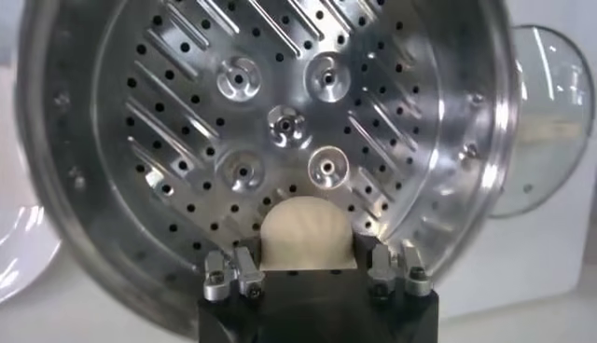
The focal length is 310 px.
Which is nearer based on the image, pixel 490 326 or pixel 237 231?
pixel 237 231

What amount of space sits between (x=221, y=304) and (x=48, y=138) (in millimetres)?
127

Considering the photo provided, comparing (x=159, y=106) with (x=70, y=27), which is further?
(x=159, y=106)

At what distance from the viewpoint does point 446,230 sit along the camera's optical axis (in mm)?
240

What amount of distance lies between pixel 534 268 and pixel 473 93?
1.550 feet

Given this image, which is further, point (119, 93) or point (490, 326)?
point (490, 326)

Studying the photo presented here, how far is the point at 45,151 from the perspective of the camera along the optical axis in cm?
15.9

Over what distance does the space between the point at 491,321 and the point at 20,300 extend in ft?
2.296

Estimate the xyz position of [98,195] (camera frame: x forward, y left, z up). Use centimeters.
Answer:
(21.5, 14.2, -1.3)

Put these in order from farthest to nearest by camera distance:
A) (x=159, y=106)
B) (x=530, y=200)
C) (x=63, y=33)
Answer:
(x=530, y=200), (x=159, y=106), (x=63, y=33)

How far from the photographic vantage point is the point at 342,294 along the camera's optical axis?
14.9 centimetres

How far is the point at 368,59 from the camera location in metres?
0.252

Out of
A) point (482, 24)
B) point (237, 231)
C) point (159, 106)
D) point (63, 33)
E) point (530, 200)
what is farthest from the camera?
point (530, 200)

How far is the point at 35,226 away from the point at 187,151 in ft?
0.850

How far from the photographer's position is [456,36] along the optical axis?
234mm

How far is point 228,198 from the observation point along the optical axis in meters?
0.259

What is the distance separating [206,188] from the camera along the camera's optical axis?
0.255 m

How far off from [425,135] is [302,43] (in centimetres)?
13.7

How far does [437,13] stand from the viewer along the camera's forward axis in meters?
0.238

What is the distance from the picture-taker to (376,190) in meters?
0.280

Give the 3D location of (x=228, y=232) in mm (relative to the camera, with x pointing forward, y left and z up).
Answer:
(265, 62, -48)

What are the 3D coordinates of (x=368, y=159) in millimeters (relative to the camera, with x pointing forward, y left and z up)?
(273, -61, 15)

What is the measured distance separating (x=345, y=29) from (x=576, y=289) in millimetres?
663
